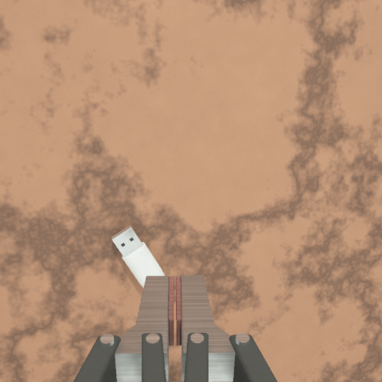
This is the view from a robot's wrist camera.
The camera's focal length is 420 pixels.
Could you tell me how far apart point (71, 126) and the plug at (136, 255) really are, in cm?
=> Estimated: 7.4 centimeters.
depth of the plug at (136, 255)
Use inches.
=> The camera is 8.7 inches from the plug at (136, 255).
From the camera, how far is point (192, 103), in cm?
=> Its depth is about 22.1 centimeters.
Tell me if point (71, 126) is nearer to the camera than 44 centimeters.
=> yes
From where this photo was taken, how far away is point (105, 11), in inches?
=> Roughly 7.8 inches from the viewpoint.
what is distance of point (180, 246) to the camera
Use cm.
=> Roughly 23.8 centimeters from the viewpoint.
